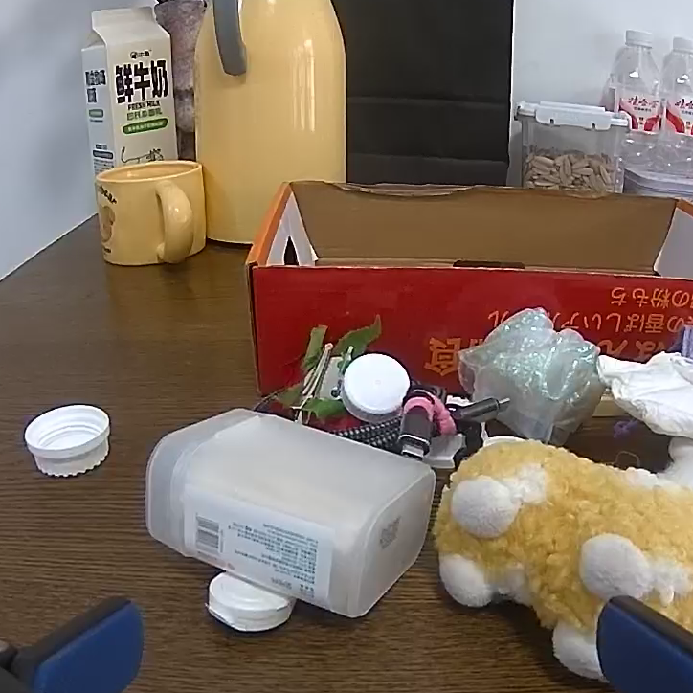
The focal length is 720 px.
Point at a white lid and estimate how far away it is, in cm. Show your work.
Position in the image: (245, 606)
Endpoints: (209, 591), (284, 622)
Size in the image = √((284 - 209)² + (622 - 591)²) = 81 px
Real size ≈ 2.7 cm
Depth = focal length · real size / size in the image = 720 · 2.7 / 81 = 24.0 cm
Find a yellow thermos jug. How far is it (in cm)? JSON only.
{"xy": [272, 44], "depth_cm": 53.6}
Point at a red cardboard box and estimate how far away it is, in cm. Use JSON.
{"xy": [639, 247], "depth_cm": 56.4}
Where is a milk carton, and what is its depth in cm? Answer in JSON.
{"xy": [128, 87], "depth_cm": 62.2}
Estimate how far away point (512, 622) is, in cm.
23.7
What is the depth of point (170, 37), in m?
0.636
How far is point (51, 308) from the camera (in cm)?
50.0
